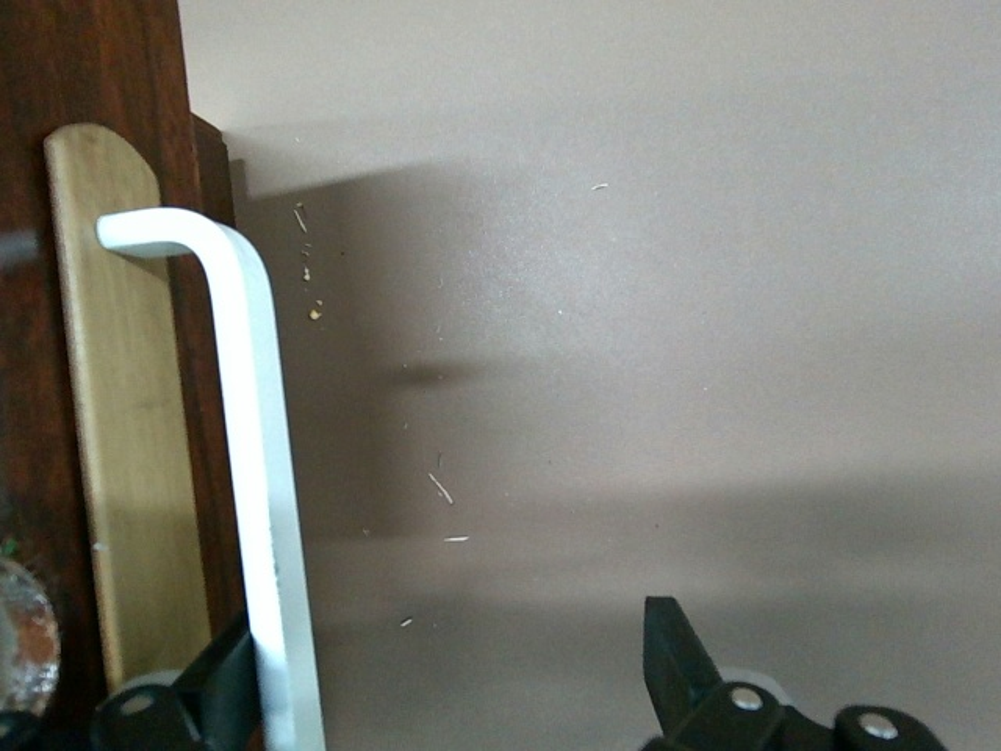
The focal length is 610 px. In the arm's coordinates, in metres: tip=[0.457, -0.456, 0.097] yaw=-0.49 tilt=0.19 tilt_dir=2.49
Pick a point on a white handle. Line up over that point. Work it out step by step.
White handle: at (144, 233)
Going straight down, the gripper lands at: (527, 510)
Gap right in the picture ≈ -0.064 m
Gap up in the picture ≈ 0.099 m
Picture right, in the arm's axes = (cos(yaw), sin(yaw)) = (cos(-0.49), sin(-0.49)) = (0.882, -0.471)
Picture up, in the arm's axes = (-sin(yaw), cos(yaw)) = (0.471, 0.882)
Move = gap right * picture right + gap up * picture up = -0.064 * (0.882, -0.471) + 0.099 * (0.471, 0.882) = (-0.010, 0.117) m
Goal = tip + move = (0.457, -0.456) + (-0.010, 0.117) = (0.447, -0.339) m
Distance to move = sqrt((-0.010)^2 + 0.117^2) = 0.117 m
Lined up before the move (within 0.02 m)? 0.117 >= 0.02, so no
